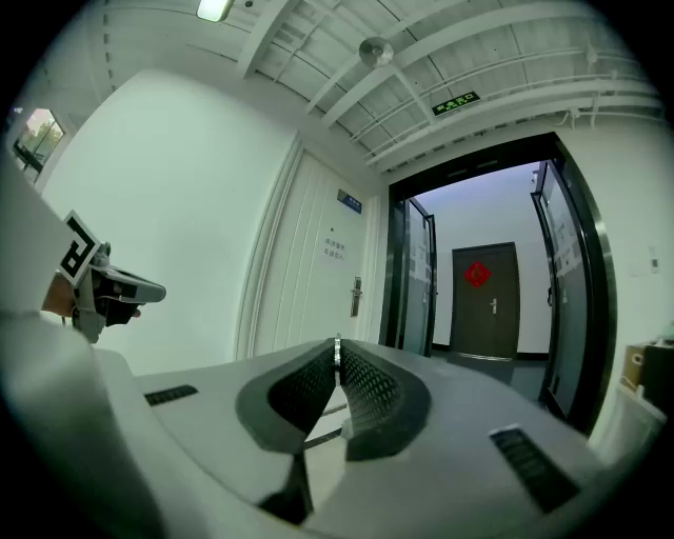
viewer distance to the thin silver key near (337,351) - 9.9 cm.
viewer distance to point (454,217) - 307.0 cm.
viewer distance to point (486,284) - 244.5 cm.
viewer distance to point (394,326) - 131.1 cm.
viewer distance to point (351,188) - 123.0 cm.
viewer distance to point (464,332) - 257.0 cm.
